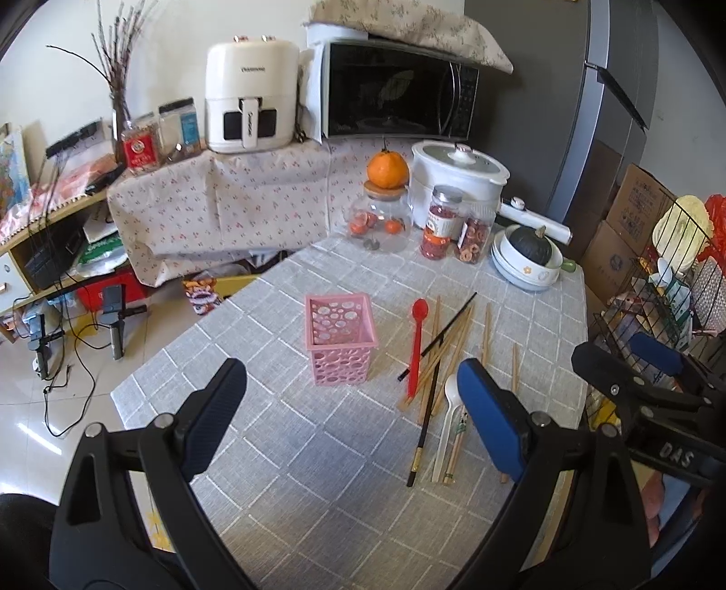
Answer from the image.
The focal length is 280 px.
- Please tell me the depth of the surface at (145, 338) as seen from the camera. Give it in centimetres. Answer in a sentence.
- Along the camera's viewing axis, the surface at (145, 338) is 65.6 centimetres out.
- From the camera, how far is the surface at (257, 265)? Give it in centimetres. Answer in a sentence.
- Relative to the camera, the surface at (257, 265) sits at a depth of 78.2 centimetres.
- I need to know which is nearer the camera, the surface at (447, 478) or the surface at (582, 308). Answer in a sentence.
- Weighing the surface at (447, 478) against the surface at (582, 308) for camera distance, the nearer is the surface at (447, 478).
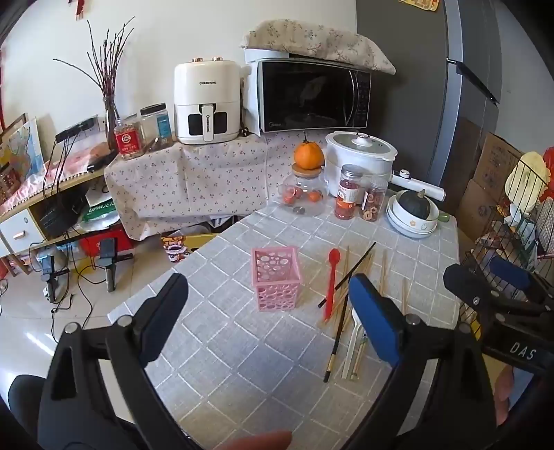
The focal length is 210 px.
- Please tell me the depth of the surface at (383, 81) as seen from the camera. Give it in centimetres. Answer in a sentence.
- Along the camera's viewing axis, the surface at (383, 81) is 72.4 centimetres out.
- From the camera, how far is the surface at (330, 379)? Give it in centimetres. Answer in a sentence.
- Relative to the camera, the surface at (330, 379) sits at a depth of 25.7 centimetres.
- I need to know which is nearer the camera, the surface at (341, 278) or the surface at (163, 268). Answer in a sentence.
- Weighing the surface at (341, 278) against the surface at (163, 268) for camera distance, the nearer is the surface at (341, 278).
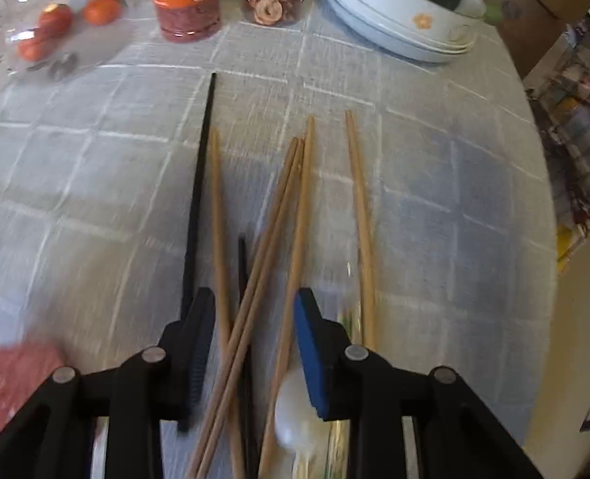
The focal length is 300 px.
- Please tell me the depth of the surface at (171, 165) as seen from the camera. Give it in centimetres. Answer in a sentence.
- Along the camera's viewing axis, the surface at (171, 165) is 18.1 centimetres out.
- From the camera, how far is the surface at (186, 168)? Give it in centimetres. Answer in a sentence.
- Relative to the camera, the surface at (186, 168) sits at a depth of 18.2 centimetres.
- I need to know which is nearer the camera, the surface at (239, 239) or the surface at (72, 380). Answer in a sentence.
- Weighing the surface at (239, 239) against the surface at (72, 380) for camera distance, the nearer is the surface at (72, 380).
